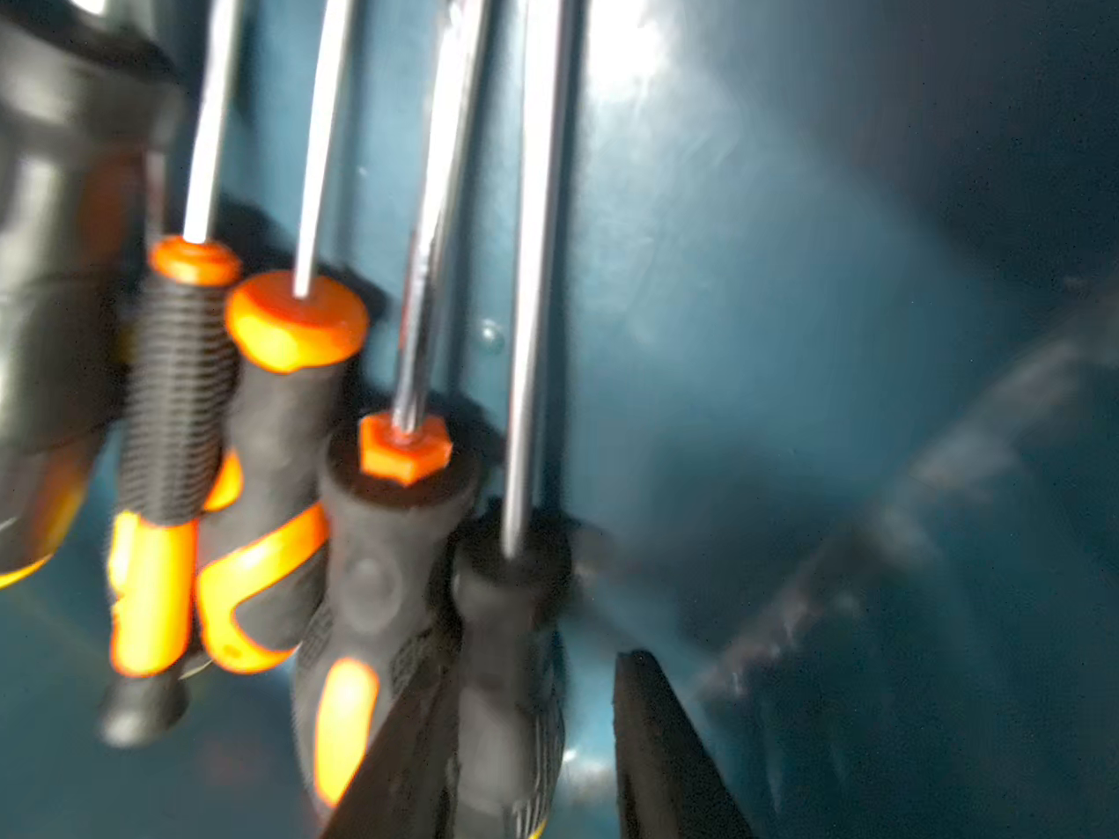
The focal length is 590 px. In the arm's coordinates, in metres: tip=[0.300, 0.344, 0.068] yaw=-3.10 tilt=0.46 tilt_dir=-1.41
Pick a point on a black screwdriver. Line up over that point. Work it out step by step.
Black screwdriver: at (508, 678)
Where the gripper would land: (562, 665)
Offset right in the image ≈ -0.009 m
Offset up in the image ≈ 0.000 m
Image right, in the arm's axes = (cos(yaw), sin(yaw)) = (cos(-3.10), sin(-3.10)) = (-0.999, -0.042)
Image up, in the arm's axes = (-sin(yaw), cos(yaw)) = (0.042, -0.999)
Move = offset right × image right + offset up × image up = -0.009 × (-0.999, -0.042) + 0.000 × (0.042, -0.999) = (0.009, 0.000) m
Goal = tip + move = (0.300, 0.344) + (0.009, 0.000) = (0.309, 0.344) m
Distance to move = √(0.009² + 0.000²) = 0.009 m
Lined up already (within 0.02 m)? 0.009 < 0.02, so yes
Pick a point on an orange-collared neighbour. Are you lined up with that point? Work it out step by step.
Orange-collared neighbour: at (379, 586)
Where the gripper would land: (562, 665)
Offset right in the image ≈ -0.029 m
Offset up in the image ≈ 0.018 m
Image right, in the arm's axes = (cos(yaw), sin(yaw)) = (cos(-3.10), sin(-3.10)) = (-0.999, -0.042)
Image up, in the arm's axes = (-sin(yaw), cos(yaw)) = (0.042, -0.999)
Move = offset right × image right + offset up × image up = -0.029 × (-0.999, -0.042) + 0.018 × (0.042, -0.999) = (0.030, -0.017) m
Goal = tip + move = (0.300, 0.344) + (0.030, -0.017) = (0.330, 0.327) m
Distance to move = √(0.030² + (-0.017)²) = 0.034 m
Lined up (within 0.02 m)? 0.034 ≥ 0.02, so no
